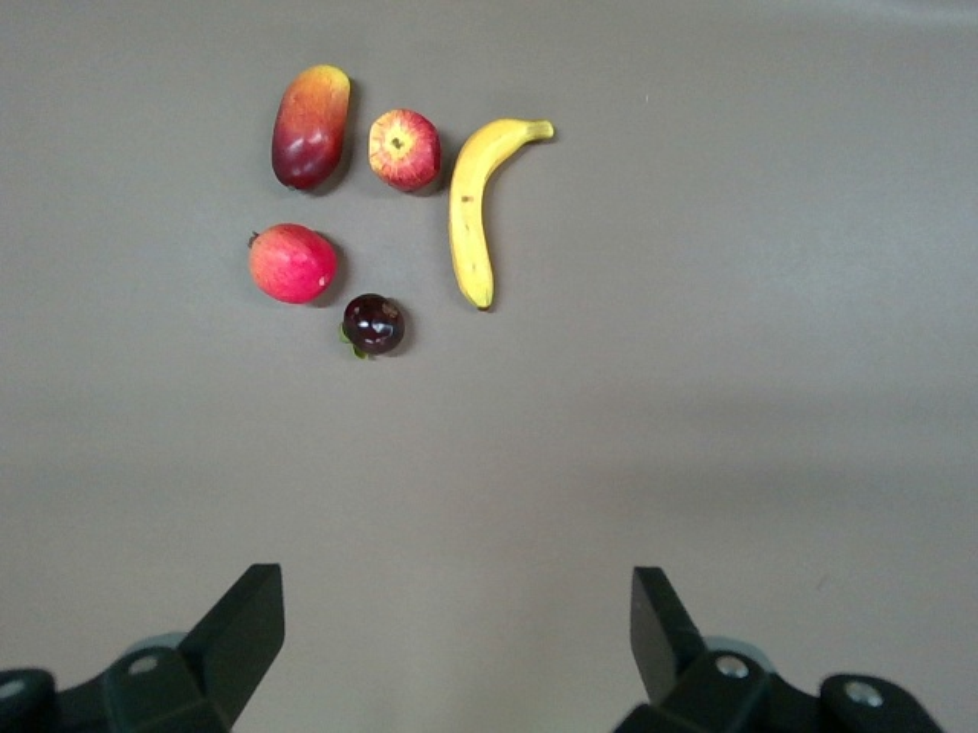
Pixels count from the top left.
1. left or right of the gripper, the small dark fruit near 372,327? Tell me briefly.
Left, no doubt.
2. Along the gripper's pointing direction, would the small dark fruit near 372,327 lie beyond a 0.19m advance?
Yes
3. Homework: in the wrist camera image, how far above or below the gripper axis is the small dark fruit near 372,327? Answer in m. Tell me briefly.
0.070m up in the wrist view.
